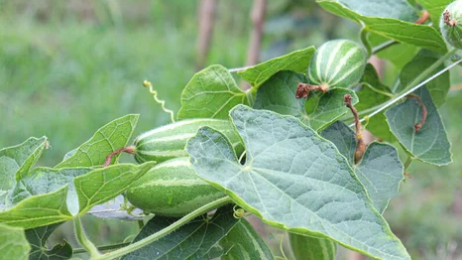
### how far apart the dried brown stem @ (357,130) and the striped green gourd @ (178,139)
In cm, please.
12.7 centimetres.

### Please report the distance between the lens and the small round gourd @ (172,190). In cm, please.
63.1 centimetres.

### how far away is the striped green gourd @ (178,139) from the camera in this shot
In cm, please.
66.4 centimetres.

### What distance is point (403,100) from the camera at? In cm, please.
75.2 centimetres.

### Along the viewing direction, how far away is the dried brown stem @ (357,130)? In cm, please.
68.2 centimetres.

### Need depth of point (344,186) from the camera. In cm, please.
60.8 centimetres.

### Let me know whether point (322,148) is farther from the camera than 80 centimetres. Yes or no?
No.

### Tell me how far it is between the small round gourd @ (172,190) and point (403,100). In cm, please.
21.2 centimetres.

